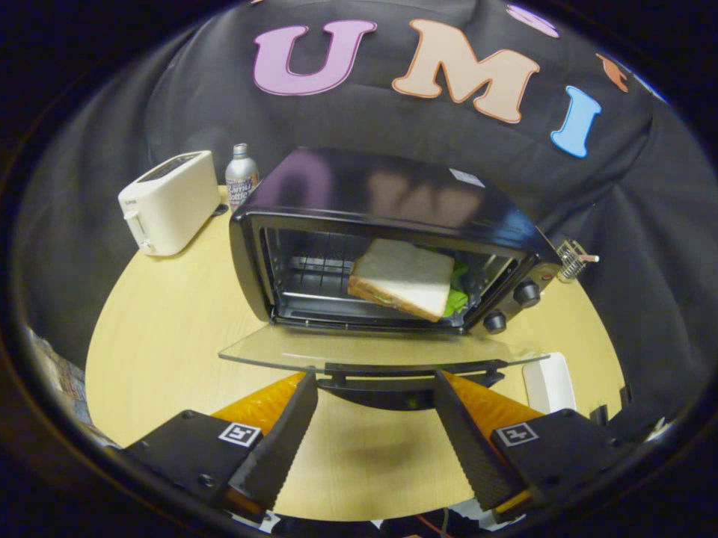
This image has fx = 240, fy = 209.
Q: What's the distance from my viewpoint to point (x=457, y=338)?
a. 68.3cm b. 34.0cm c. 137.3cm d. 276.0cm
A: b
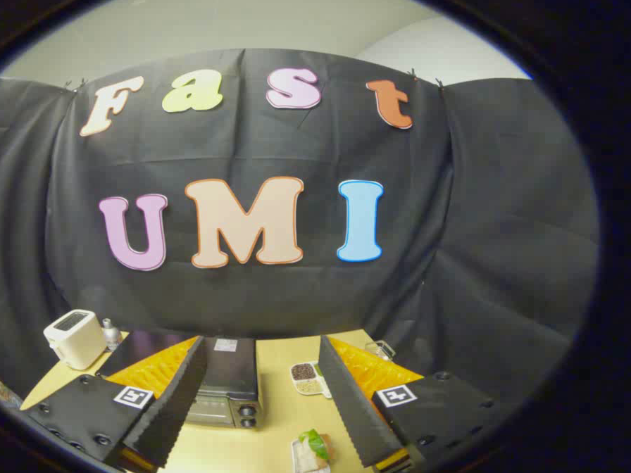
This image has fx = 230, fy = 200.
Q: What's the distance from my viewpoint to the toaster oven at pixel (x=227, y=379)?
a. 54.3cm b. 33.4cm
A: b
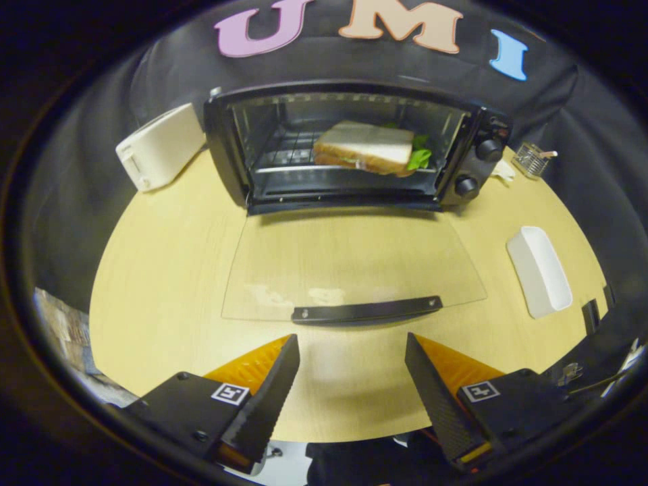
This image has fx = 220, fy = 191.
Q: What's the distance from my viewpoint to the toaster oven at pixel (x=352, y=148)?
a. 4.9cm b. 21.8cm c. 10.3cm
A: b
